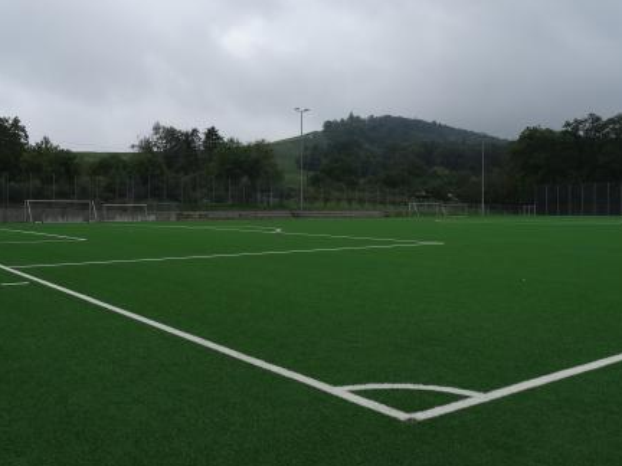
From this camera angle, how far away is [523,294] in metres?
8.22

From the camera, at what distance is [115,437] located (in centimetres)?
347

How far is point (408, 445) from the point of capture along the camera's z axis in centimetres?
331

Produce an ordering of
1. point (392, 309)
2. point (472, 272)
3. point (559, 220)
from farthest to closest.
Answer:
point (559, 220) → point (472, 272) → point (392, 309)

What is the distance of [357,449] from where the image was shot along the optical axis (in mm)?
3262

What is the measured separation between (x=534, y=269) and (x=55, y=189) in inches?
1583

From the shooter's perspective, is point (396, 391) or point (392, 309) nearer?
point (396, 391)

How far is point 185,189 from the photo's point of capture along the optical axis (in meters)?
50.5

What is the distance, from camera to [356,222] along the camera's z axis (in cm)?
3914

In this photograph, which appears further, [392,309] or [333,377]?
[392,309]

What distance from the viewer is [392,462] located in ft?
10.2

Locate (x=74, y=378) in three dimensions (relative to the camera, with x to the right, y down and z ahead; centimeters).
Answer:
(-174, 107, 457)

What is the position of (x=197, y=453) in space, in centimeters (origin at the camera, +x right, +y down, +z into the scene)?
(-59, 115, 323)

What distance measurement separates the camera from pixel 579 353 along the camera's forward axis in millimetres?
5135

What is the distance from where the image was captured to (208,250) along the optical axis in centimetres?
1573

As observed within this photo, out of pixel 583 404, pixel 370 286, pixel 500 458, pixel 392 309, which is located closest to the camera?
pixel 500 458

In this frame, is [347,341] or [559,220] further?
[559,220]

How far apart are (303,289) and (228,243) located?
9939 millimetres

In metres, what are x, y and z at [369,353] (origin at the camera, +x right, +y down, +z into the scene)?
(0.49, 1.01, 5.19)

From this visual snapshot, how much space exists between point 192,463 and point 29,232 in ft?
84.3

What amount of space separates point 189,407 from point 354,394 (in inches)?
42.3

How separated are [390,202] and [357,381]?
211ft

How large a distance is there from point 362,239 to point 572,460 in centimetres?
1675
